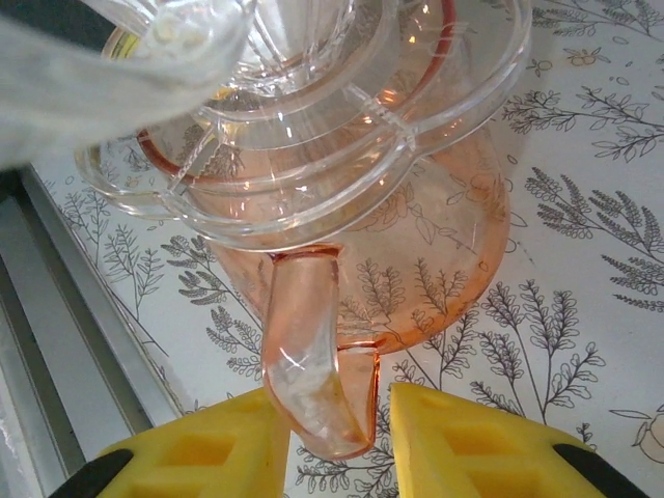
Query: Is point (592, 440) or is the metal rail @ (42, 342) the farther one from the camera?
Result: The metal rail @ (42, 342) is further away.
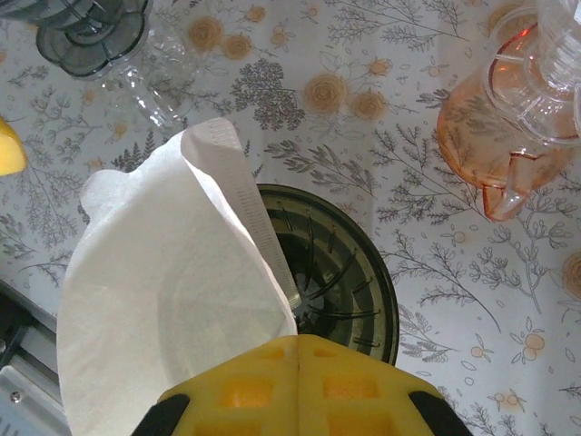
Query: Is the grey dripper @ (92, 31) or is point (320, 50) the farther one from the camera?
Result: Point (320, 50) is further away.
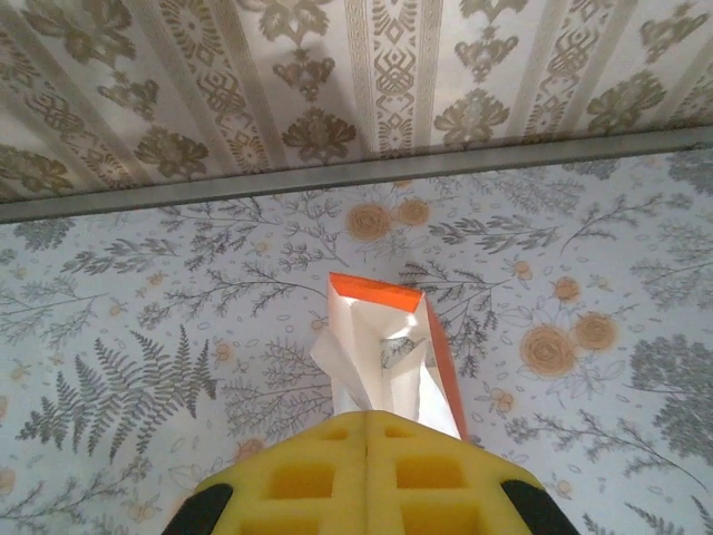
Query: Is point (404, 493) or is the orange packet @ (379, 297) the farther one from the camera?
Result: The orange packet @ (379, 297) is further away.
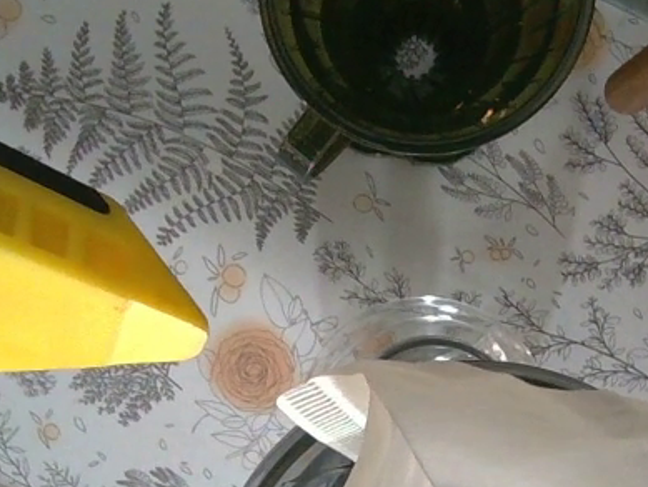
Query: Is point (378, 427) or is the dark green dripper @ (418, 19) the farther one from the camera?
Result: The dark green dripper @ (418, 19) is further away.
